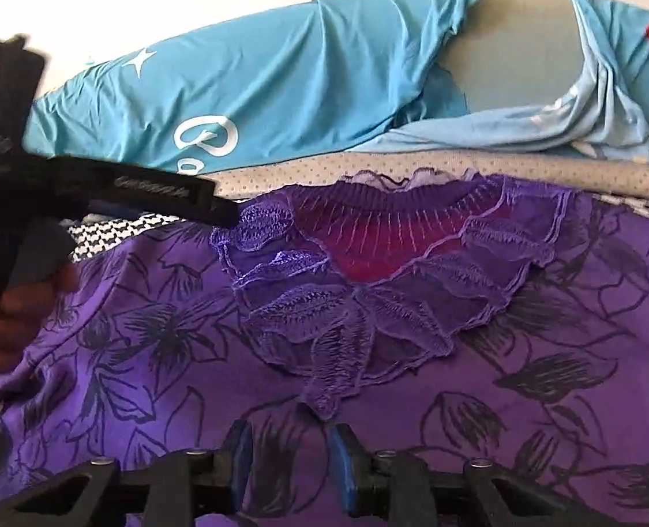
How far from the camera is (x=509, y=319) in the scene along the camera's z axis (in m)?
0.211

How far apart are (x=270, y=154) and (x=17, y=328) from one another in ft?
0.935

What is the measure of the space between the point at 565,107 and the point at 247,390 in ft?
1.092

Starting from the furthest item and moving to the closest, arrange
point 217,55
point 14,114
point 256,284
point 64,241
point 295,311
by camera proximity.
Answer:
point 217,55 → point 256,284 → point 295,311 → point 64,241 → point 14,114

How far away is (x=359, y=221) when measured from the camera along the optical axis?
0.978 feet

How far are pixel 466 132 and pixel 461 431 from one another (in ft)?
0.854

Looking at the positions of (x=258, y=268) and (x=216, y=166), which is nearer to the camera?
(x=258, y=268)

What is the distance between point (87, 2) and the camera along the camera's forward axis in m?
0.445

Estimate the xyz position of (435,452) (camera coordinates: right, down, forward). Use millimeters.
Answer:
(46, 74, 157)

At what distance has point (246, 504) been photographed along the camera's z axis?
0.508 ft

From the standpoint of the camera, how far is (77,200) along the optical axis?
179 millimetres

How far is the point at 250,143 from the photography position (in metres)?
0.414

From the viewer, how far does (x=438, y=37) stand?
322 mm

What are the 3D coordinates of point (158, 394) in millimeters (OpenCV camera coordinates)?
(-90, 70, 214)

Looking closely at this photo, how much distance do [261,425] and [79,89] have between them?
479mm

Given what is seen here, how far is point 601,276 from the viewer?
0.701 ft

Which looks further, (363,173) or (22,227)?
(363,173)

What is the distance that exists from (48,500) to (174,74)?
0.437 meters

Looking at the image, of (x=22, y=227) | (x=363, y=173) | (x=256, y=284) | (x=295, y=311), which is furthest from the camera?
(x=363, y=173)

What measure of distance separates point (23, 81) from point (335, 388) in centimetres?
21.0

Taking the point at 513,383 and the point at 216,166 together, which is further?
the point at 216,166

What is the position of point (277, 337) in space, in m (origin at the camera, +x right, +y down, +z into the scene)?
(-0.025, 0.040, 0.233)

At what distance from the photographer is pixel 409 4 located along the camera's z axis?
336 mm
